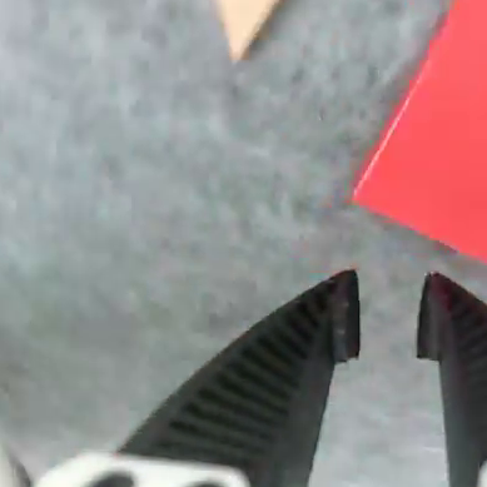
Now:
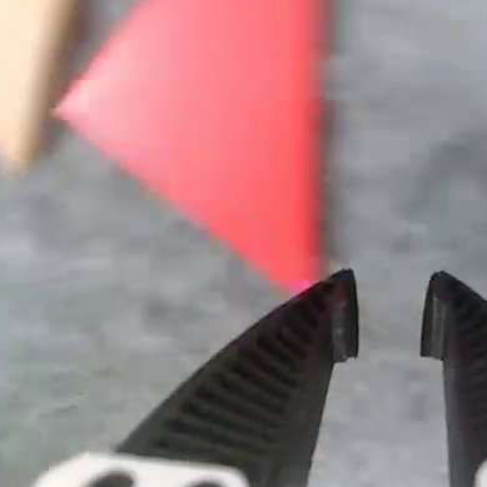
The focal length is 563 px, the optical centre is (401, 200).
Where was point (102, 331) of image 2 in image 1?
[247, 213]
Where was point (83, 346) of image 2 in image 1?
[225, 223]
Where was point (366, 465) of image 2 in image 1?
[422, 380]
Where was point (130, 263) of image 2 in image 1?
[295, 159]
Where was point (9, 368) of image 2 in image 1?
[149, 229]
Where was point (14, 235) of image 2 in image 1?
[204, 111]
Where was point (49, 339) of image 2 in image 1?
[197, 210]
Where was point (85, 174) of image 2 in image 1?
[287, 74]
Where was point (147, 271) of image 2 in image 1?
[306, 169]
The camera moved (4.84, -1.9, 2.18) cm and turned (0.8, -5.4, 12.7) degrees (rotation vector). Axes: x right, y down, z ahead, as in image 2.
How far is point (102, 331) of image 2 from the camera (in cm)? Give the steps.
Match in image 1: (247, 213)
Lens distortion: small
Without the rotation = (247, 213) rotated by (-0.8, 5.4, -12.7) degrees = (310, 248)
Disparity in x = 310 - 102 = 208 px
Pixels from centre = 310 - 401 = -91 px
Depth = (focal length × move right - pixels from centre × move ahead) / disparity = (563 × 4.84 - (-91) × 2.18) / 208 = (2724.92 - (-198.38)) / 208 = 2923.3 / 208 = 14.1 cm
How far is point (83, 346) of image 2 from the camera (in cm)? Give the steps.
Match in image 1: (225, 223)
Lens distortion: small
Without the rotation = (225, 223) rotated by (-0.8, 5.4, -12.7) degrees = (291, 262)
Disparity in x = 291 - 83 = 208 px
Pixels from centre = 291 - 401 = -110 px
Depth = (focal length × move right - pixels from centre × move ahead) / disparity = (563 × 4.84 - (-110) × 2.18) / 208 = (2724.92 - (-239.8)) / 208 = 2964.72 / 208 = 14.3 cm
